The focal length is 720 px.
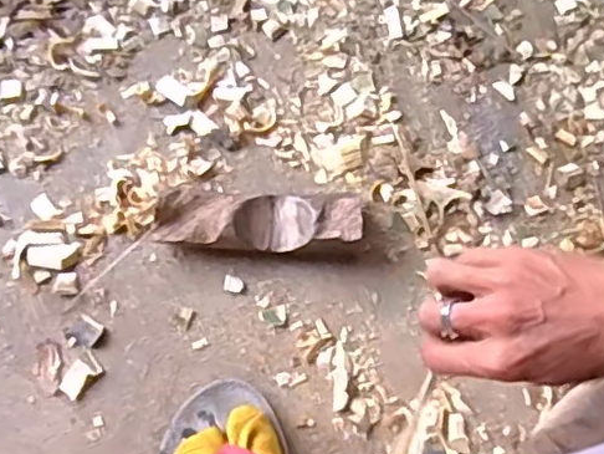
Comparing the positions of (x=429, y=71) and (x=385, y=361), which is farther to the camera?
(x=429, y=71)

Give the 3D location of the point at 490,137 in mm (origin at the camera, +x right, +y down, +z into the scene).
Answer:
(165, -79, 615)

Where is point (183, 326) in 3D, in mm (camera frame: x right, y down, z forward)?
(-92, 77, 576)

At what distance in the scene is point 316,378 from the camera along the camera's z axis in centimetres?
56.5

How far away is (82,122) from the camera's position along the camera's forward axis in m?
0.614

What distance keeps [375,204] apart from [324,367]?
0.139 metres

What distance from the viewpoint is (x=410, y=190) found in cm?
59.5

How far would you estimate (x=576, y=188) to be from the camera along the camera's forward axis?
0.600 metres

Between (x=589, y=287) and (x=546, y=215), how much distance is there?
0.766 feet

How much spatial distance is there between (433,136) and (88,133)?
0.293 metres

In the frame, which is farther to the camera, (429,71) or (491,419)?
(429,71)

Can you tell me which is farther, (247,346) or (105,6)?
(105,6)

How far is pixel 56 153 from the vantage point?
0.607 m

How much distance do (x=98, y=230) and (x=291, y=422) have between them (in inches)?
8.48

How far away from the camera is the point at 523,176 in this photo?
606 mm

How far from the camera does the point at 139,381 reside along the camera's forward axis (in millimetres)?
567

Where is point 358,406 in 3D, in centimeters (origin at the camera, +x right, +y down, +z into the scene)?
(4.5, 13.6, 55.9)

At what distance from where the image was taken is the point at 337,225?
55.5 cm

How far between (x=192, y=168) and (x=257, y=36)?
13.6 centimetres

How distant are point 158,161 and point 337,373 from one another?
0.228 m

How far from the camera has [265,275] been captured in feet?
1.922
